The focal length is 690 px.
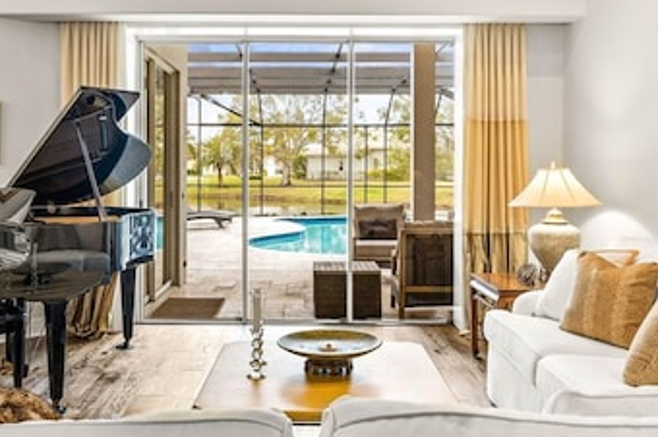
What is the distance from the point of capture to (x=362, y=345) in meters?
2.93

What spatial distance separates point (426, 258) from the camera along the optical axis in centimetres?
549

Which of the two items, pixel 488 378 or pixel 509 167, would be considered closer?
pixel 488 378

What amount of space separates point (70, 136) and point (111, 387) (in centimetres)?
147

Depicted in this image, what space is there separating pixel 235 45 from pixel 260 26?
0.32m

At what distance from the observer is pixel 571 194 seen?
13.8ft

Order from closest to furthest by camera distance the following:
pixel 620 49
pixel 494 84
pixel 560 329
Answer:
pixel 560 329
pixel 620 49
pixel 494 84

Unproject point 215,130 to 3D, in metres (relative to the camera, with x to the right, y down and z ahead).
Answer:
(-0.95, -0.74, 5.70)

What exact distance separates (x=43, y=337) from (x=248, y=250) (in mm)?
1714

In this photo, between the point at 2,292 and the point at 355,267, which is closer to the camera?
the point at 2,292

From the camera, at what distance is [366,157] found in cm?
561

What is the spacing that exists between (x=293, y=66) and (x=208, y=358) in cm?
241

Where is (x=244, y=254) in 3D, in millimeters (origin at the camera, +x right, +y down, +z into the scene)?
(-694, 288, 5623)

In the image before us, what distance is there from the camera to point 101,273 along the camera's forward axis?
365 centimetres

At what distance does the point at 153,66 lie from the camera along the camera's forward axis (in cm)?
563

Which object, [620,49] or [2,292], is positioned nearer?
[2,292]

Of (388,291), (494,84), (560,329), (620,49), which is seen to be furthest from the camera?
(388,291)

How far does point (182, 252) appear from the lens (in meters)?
6.10

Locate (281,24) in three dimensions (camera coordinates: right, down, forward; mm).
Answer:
(-366, -1484, 5177)

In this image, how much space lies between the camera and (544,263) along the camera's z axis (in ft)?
14.0

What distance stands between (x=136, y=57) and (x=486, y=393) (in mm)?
3583

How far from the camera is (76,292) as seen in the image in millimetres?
3459

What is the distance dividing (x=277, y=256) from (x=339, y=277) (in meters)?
0.82
